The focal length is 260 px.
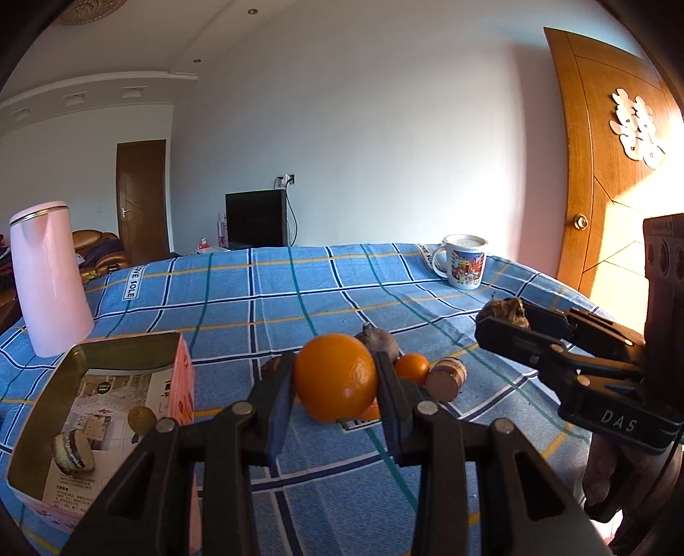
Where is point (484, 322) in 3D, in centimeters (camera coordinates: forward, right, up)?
(12.5, 8.2, -1.6)

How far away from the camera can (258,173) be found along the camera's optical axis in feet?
6.36

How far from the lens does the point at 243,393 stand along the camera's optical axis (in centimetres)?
21.4

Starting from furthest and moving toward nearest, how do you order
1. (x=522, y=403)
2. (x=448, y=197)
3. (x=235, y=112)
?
(x=235, y=112) → (x=448, y=197) → (x=522, y=403)

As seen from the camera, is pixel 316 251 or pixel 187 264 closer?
pixel 187 264

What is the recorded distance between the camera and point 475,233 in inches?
43.31

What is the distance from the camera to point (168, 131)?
3065 mm

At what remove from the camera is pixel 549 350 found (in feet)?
0.30

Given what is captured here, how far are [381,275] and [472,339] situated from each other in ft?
0.80

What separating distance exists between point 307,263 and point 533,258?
1.04m

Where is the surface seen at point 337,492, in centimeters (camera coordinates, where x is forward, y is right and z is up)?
(13.0, 0.2, -12.6)

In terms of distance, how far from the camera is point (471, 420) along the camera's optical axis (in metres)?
0.18

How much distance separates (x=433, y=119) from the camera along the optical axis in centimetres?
103.2

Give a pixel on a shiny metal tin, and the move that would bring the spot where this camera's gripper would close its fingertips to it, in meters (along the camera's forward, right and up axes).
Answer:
[123,342], offset (0.071, -0.217, -0.016)

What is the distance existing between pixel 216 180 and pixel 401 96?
210.1 cm

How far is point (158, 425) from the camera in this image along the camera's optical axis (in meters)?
0.06

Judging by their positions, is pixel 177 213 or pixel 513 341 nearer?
pixel 513 341

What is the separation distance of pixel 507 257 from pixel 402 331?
3.359 feet
